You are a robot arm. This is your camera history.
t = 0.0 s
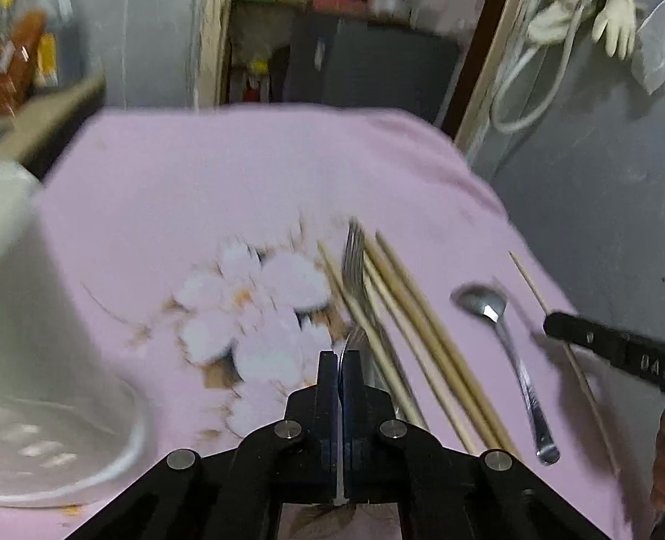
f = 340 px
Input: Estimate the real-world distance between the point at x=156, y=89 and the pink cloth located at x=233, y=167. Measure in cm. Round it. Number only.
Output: 48
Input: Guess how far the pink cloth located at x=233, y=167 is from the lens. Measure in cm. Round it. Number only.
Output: 30
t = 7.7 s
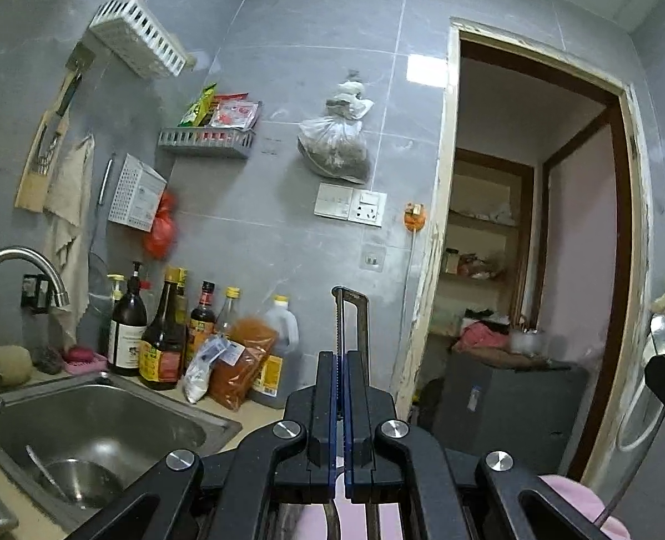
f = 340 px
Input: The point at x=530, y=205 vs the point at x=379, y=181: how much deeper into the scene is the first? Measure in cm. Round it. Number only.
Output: 112
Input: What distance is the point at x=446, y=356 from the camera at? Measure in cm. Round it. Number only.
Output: 200
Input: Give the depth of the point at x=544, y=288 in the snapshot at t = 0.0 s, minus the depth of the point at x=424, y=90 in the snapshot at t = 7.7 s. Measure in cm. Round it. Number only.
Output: -59
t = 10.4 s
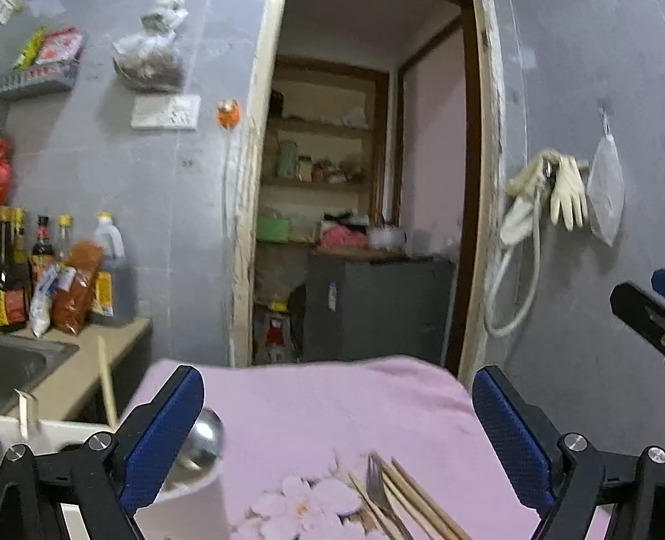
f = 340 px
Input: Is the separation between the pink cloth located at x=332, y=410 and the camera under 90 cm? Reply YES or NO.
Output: YES
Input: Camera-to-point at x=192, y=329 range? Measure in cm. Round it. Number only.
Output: 79
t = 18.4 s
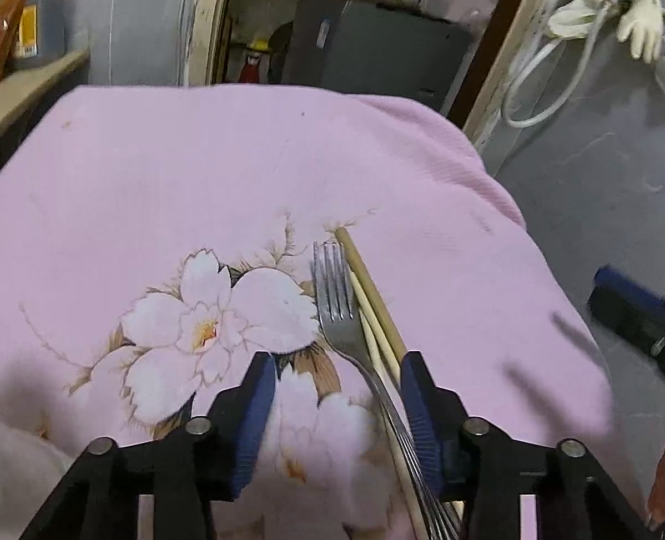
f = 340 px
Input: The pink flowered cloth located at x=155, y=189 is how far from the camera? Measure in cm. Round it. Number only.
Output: 21
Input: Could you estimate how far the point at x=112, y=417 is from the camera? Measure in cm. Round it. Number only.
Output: 11
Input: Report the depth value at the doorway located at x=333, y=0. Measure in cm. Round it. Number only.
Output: 83
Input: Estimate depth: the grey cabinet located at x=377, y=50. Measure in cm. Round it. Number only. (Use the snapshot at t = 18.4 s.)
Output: 91
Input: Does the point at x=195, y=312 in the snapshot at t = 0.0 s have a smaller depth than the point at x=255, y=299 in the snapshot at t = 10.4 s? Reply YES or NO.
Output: YES
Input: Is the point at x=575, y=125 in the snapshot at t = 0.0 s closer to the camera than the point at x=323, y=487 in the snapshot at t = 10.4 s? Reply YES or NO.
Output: NO
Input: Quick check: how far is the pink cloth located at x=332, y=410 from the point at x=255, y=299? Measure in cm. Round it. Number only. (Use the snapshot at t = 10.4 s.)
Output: 176
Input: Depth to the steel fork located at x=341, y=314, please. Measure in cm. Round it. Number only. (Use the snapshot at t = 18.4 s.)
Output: 18
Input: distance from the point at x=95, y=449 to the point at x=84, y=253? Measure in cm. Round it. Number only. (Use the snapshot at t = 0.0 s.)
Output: 16
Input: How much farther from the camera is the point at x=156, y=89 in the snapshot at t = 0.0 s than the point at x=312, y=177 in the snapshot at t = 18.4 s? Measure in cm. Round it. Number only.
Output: 32
